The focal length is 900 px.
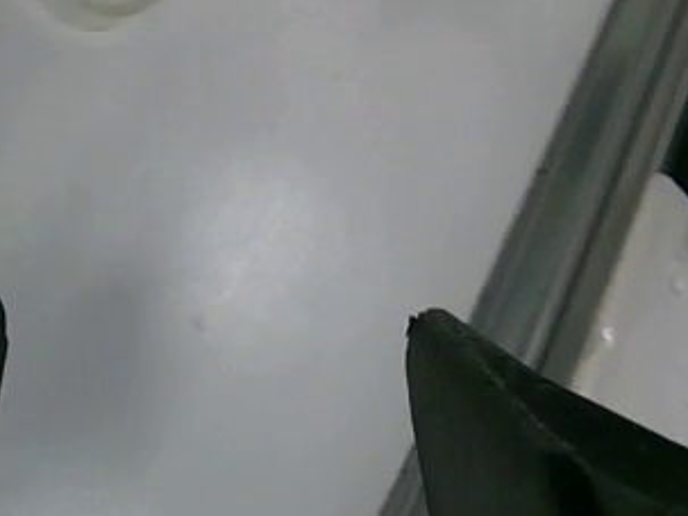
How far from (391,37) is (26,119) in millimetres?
163

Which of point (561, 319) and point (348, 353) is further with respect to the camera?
point (561, 319)

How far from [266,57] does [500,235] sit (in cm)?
13.7

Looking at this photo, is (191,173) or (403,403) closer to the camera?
(191,173)

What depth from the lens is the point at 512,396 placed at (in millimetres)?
105

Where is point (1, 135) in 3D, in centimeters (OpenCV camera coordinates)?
(-11.1, -4.0, 27.6)

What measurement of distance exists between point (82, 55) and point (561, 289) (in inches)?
9.87

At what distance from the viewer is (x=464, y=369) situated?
0.118 m

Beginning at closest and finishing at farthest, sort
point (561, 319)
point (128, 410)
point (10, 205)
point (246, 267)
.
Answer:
point (10, 205), point (128, 410), point (246, 267), point (561, 319)

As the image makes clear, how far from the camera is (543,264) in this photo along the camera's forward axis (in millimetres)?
427

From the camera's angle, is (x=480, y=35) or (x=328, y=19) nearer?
(x=328, y=19)

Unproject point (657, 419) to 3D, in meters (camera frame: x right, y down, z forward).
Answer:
(0.150, 0.078, 0.455)

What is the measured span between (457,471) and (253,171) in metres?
0.225

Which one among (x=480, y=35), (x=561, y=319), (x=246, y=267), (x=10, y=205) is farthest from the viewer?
(x=561, y=319)

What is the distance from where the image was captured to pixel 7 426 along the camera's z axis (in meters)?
0.274

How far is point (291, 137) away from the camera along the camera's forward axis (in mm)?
343

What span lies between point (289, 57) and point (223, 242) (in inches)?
3.08

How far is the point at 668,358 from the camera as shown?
46.3cm

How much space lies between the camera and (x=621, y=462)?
3.39 inches

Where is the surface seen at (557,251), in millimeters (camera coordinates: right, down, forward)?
(99, -4, 433)

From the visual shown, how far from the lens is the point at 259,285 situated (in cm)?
33.2

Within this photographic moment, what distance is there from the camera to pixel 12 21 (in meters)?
0.279

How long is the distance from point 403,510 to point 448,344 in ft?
0.846
